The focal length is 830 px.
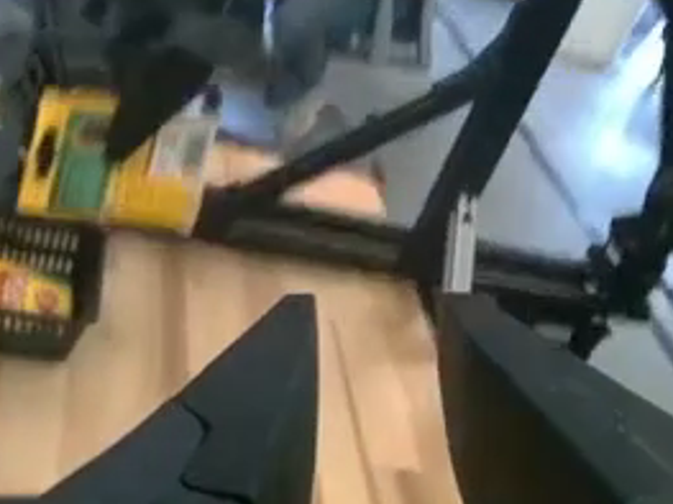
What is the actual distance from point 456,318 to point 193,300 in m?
0.606

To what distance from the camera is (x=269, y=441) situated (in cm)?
6.7

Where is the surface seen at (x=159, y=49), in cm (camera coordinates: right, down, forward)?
(-9.8, -11.3, 45.1)

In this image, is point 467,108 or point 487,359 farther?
point 467,108

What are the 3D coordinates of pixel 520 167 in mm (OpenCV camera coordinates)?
(708, -330, 3208)

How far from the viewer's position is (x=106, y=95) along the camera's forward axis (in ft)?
1.581

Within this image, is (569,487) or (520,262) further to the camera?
(520,262)

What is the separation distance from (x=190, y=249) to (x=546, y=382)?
68.3 centimetres

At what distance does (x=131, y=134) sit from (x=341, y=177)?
464 mm

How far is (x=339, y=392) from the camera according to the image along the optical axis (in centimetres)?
66.5

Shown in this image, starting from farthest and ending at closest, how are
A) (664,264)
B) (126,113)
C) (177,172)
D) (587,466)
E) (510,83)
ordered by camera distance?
(664,264) → (510,83) → (177,172) → (126,113) → (587,466)

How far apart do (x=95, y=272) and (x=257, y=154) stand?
1.057ft

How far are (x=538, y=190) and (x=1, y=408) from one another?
2746 mm

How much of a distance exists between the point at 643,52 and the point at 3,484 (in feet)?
15.589

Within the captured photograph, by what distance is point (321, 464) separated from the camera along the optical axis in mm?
601

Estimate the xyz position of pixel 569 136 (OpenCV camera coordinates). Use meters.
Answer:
(1.019, -0.510, 3.645)

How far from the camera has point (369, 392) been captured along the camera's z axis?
0.678 metres

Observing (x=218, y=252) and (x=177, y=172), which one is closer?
(x=177, y=172)

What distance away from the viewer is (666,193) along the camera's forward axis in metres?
0.824

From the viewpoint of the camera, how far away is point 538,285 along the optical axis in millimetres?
865

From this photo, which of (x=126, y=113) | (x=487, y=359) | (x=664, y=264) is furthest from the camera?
(x=664, y=264)

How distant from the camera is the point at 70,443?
538 millimetres

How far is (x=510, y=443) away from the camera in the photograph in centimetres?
8.1
